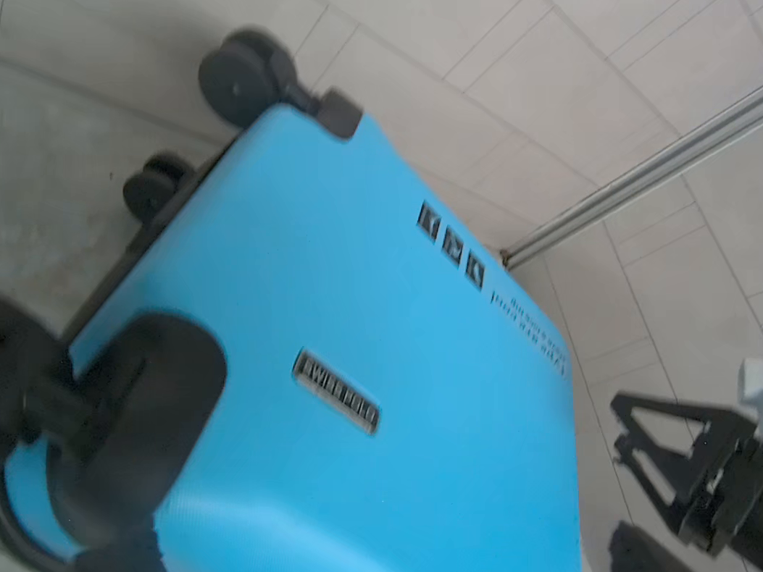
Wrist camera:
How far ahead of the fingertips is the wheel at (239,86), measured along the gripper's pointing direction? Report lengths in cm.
30.0 centimeters

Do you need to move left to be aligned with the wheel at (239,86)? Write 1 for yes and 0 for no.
1

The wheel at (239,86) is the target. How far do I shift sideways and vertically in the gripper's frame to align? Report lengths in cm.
left: 10.2 centimeters and up: 3.8 centimeters

